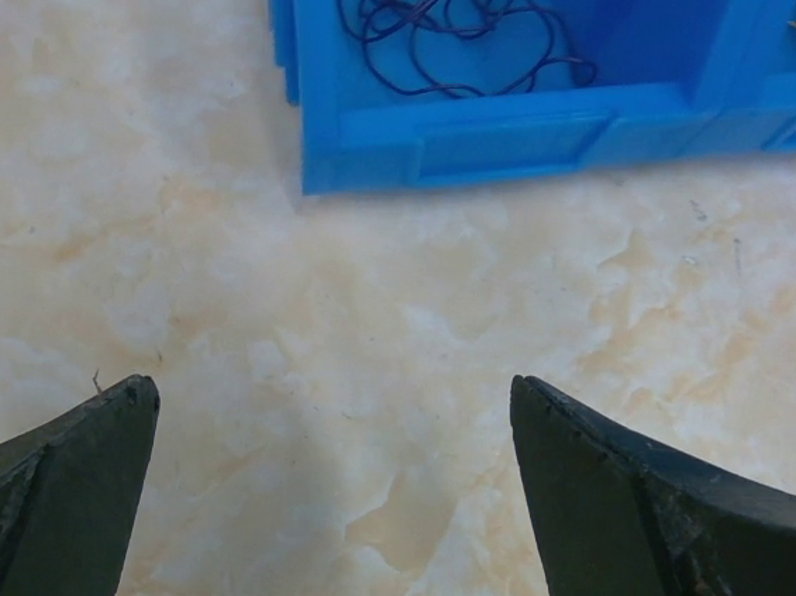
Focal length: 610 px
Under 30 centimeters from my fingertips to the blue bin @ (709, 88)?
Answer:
yep
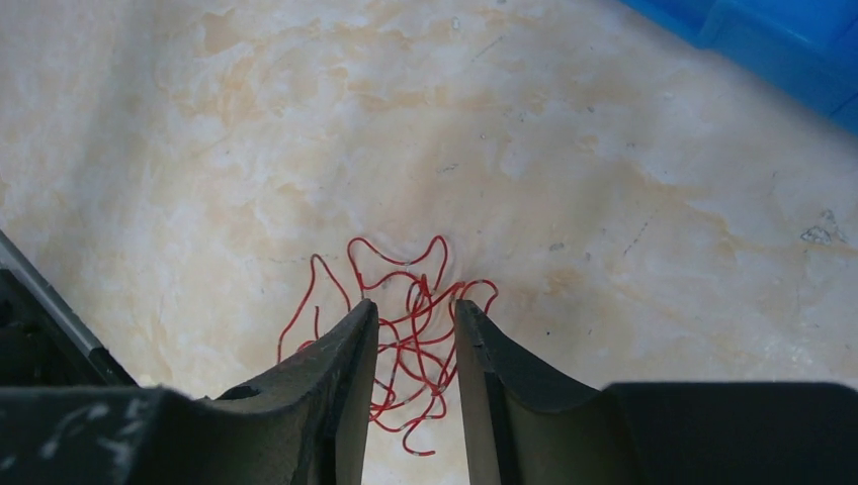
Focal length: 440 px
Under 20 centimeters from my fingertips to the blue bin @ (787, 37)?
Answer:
yep
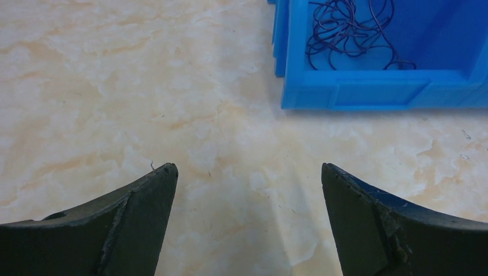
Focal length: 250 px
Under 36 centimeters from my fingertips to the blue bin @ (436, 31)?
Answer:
yep
